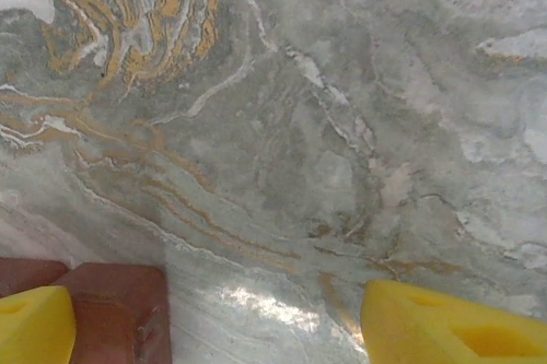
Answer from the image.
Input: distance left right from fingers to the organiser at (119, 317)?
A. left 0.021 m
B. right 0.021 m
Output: A
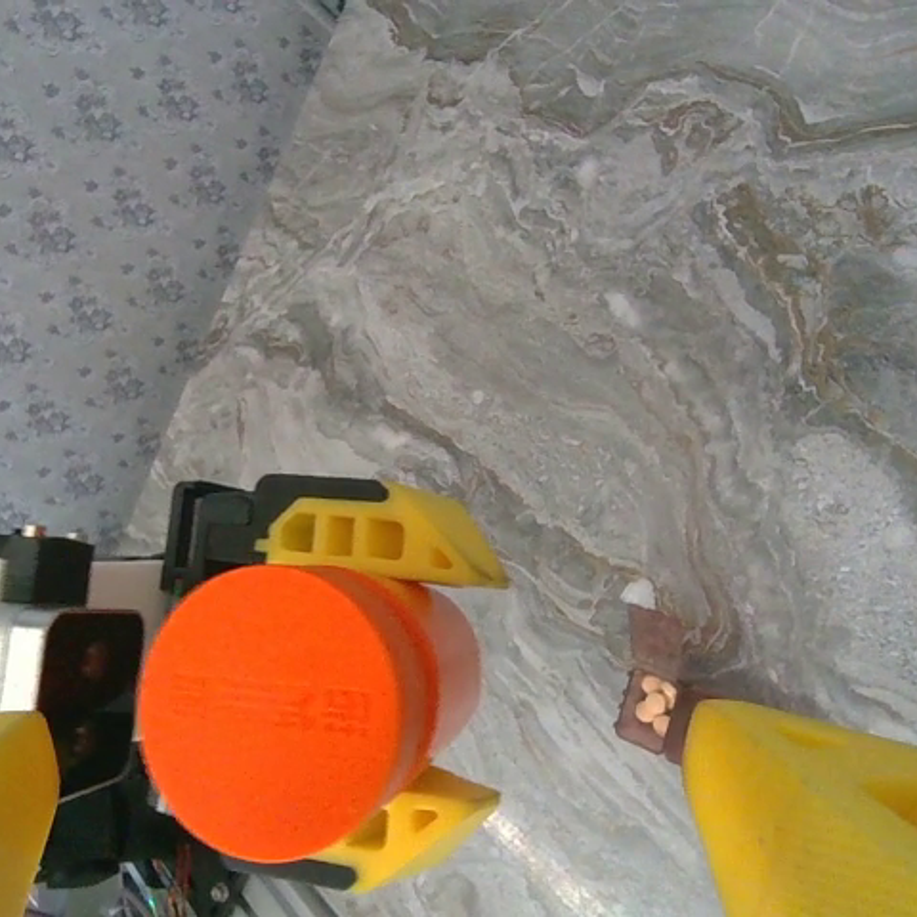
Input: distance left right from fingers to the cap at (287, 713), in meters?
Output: Left 0.014 m.
